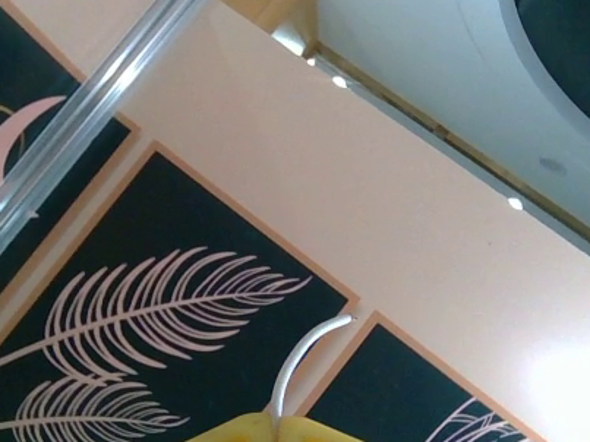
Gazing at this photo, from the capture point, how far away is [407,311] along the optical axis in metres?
0.683

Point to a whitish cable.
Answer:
(295, 353)

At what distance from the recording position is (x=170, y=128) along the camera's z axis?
0.737 meters

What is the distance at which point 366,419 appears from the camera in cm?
66.9

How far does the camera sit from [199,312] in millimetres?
700

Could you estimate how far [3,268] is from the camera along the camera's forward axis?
721 mm

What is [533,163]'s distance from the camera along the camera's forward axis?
3164mm

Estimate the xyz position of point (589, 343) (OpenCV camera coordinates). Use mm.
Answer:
(328, 137, 663)

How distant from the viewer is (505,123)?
3.004 metres

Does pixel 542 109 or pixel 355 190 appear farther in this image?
pixel 542 109

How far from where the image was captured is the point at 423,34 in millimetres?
2765

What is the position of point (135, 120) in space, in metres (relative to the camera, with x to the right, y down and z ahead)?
(-0.208, -0.130, 0.741)

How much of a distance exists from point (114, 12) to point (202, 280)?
0.337 metres

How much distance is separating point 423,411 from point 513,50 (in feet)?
6.972

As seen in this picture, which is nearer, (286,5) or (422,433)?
(422,433)

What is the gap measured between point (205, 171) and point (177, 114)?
0.085m

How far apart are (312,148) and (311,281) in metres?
0.163

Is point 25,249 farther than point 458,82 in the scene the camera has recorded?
No
